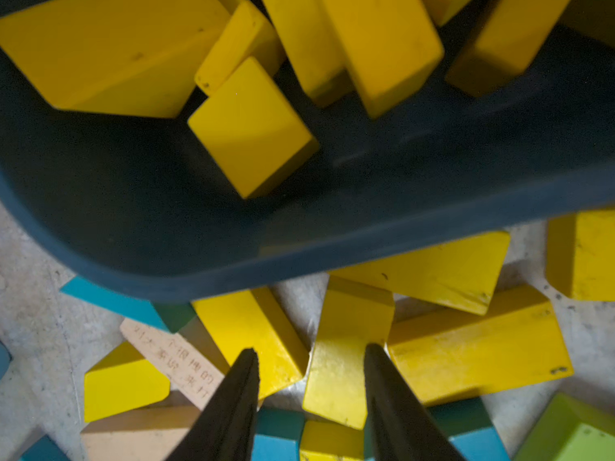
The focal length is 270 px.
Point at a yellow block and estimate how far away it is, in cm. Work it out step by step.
Pixel: (347, 324)
Opposite edges: (328, 419), (365, 284)
Size in the image = √((365 − 328)² + (419 − 284)²) = 140 px
Physical size ≈ 5.2 cm
Depth = focal length × physical size ÷ size in the image = 270 × 5.2 ÷ 140 = 10.0 cm
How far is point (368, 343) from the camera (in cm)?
10.0
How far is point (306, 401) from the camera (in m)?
0.11
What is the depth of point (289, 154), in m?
0.09
